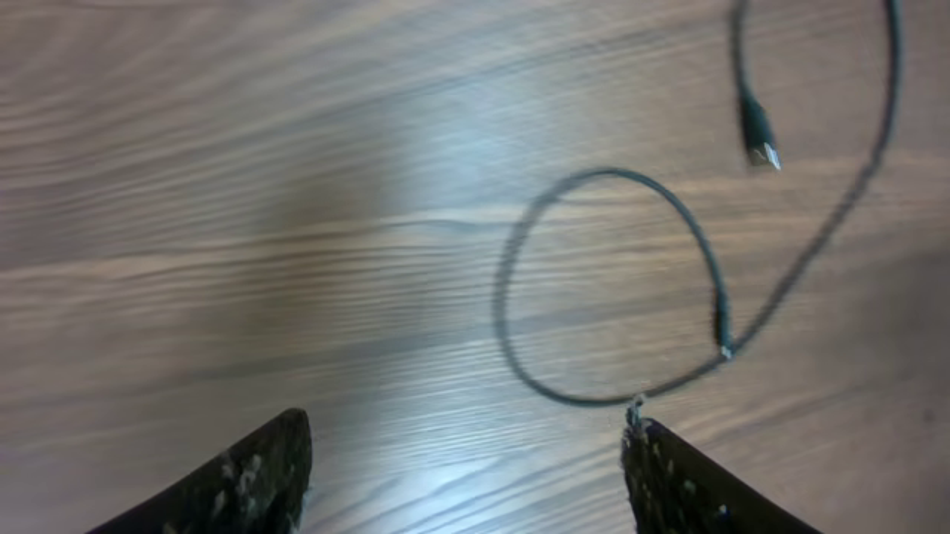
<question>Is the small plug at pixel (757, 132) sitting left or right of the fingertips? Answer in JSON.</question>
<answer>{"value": "right"}</answer>
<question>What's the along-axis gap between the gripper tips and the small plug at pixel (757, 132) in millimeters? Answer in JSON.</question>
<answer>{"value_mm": 243}</answer>
